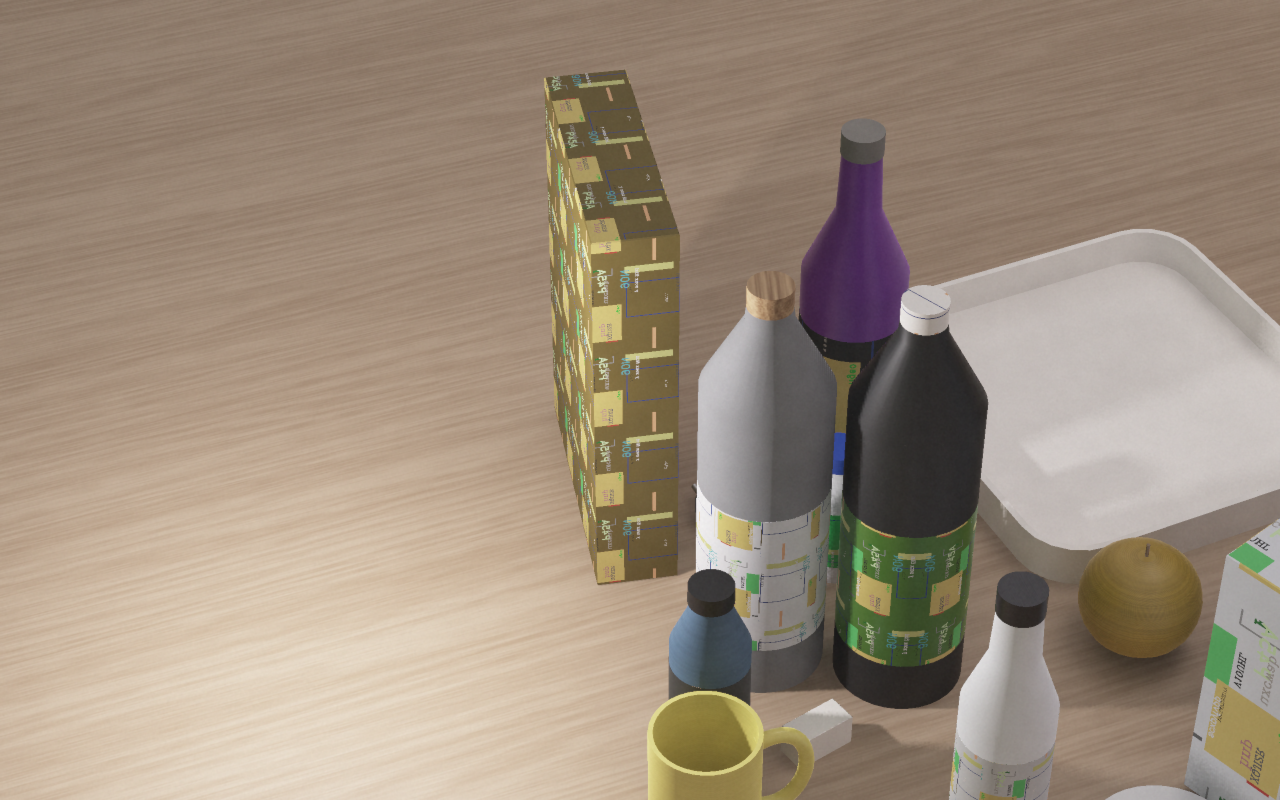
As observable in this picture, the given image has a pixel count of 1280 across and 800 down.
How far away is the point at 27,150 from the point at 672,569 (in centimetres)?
77.8

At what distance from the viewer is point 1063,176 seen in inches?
88.81

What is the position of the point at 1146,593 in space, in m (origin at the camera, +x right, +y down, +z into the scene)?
(0.338, 0.129, 1.756)

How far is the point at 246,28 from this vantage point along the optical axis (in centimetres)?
244.9

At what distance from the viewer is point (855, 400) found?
1.65 metres

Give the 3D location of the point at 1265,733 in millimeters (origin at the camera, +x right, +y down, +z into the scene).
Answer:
(387, 206, 1630)

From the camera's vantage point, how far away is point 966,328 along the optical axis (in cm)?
208.7

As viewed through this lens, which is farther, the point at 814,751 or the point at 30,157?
the point at 30,157

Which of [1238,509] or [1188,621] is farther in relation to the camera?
[1238,509]

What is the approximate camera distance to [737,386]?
64.36 inches

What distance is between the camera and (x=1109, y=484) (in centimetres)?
194.1

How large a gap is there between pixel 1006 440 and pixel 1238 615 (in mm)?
401

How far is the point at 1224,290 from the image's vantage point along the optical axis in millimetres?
2089

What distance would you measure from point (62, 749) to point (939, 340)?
0.64 m

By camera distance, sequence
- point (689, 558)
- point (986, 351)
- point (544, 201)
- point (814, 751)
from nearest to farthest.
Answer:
point (814, 751), point (689, 558), point (986, 351), point (544, 201)

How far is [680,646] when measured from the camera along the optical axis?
1.65 m

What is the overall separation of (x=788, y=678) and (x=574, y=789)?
0.557 ft
